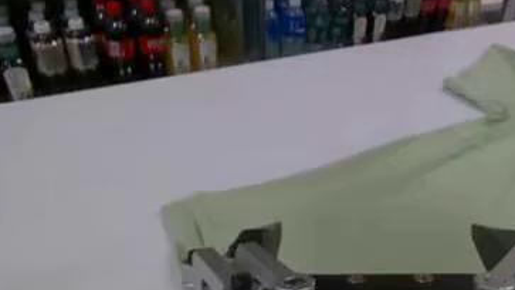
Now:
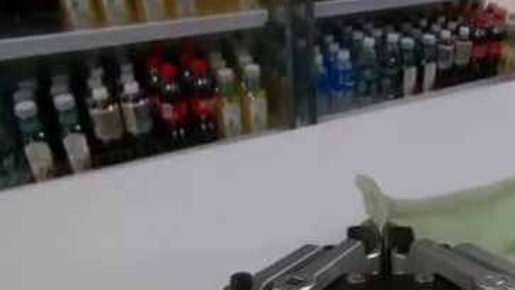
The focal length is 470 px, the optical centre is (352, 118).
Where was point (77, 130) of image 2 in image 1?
[18, 63]
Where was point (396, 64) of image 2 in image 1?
[347, 14]
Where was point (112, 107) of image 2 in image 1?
[56, 42]
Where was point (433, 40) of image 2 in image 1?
out of view
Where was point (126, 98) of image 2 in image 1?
[71, 34]
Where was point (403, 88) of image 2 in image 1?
[353, 38]
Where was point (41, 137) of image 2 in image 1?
out of view
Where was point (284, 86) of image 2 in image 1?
[234, 28]
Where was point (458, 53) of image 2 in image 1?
[408, 6]
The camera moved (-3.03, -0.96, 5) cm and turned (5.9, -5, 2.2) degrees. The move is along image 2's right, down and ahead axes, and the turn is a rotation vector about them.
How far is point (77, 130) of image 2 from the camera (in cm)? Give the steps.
In image 1: (18, 63)
Lens distortion: small
Without the rotation = (18, 63) rotated by (-5.9, 5, -2.2) degrees = (77, 125)
Shift in y = 125 − 130 = -5 px, too small to triangulate
Estimated depth ≈ 105.2 cm
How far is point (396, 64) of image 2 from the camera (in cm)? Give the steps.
In image 1: (347, 14)
Lens distortion: small
Without the rotation = (347, 14) rotated by (-5.9, 5, -2.2) degrees = (385, 63)
Shift in x = 385 − 396 = -11 px
Pixels from centre = 385 − 352 = 33 px
Depth = (focal length × move right − pixels from centre × move ahead) / shift = (470 × (-3.03) − 33 × 5) / (-11) = (-1424.1 − 165) / (-11) = -1589.1 / (-11) = 144.5 cm
